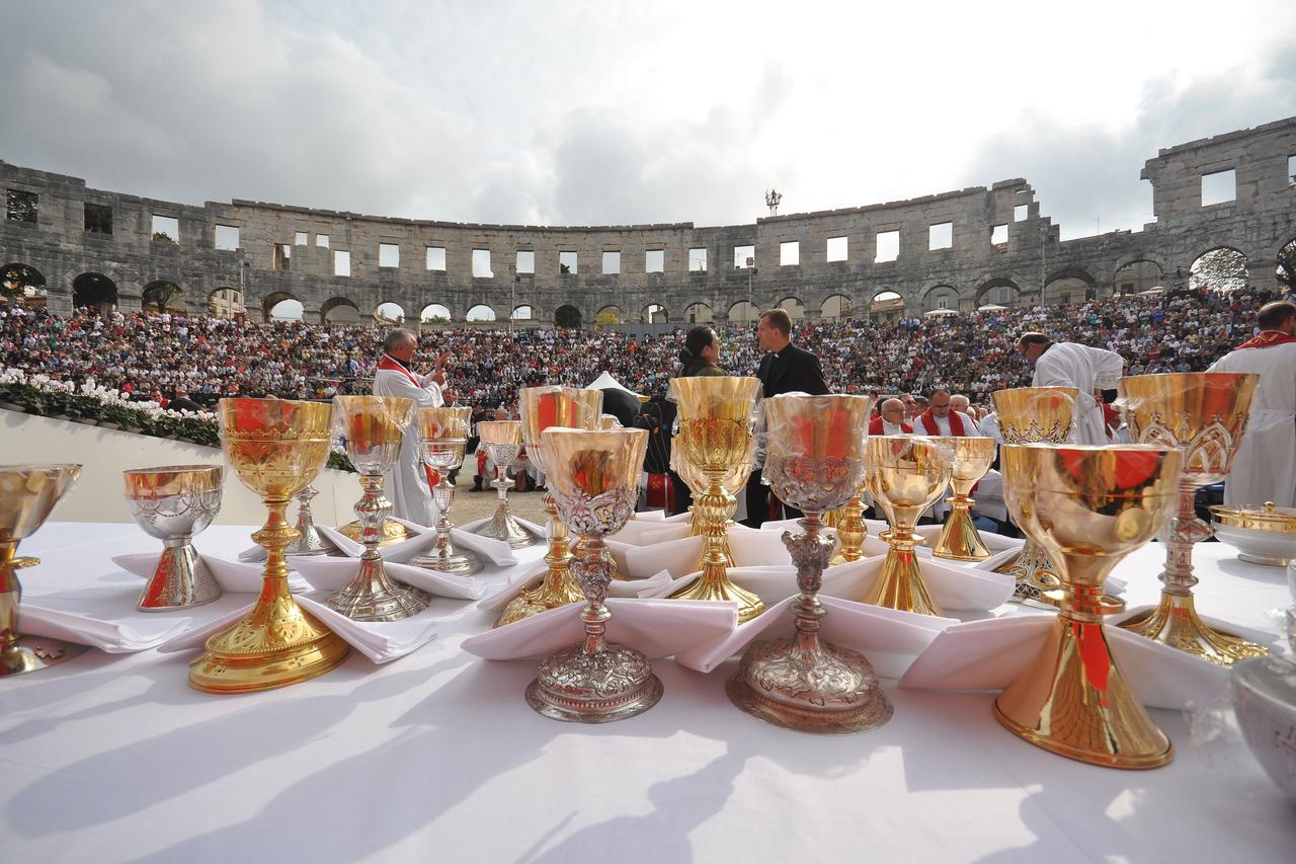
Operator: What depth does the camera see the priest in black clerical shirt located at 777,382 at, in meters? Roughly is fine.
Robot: 4.3
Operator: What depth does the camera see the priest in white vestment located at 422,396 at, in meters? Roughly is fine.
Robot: 4.6
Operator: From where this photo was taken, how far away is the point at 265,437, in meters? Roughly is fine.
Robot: 1.3
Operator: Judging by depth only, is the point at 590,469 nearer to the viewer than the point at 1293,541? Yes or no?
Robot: yes
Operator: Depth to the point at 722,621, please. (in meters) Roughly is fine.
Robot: 1.2
